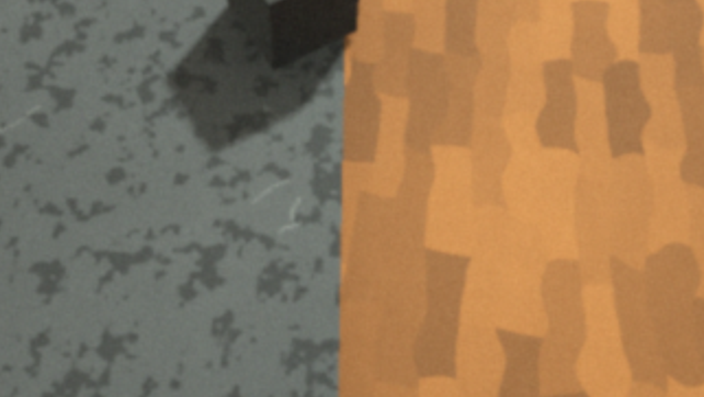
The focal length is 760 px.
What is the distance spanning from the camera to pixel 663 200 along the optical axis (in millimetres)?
197

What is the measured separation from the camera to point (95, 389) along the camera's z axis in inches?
6.58

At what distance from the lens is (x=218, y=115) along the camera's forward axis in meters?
0.20

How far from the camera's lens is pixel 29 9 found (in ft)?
0.70

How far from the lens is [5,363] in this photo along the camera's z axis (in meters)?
0.17

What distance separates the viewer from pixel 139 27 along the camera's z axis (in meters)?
0.21

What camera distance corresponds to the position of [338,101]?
0.20m

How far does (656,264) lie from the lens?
18.9 cm
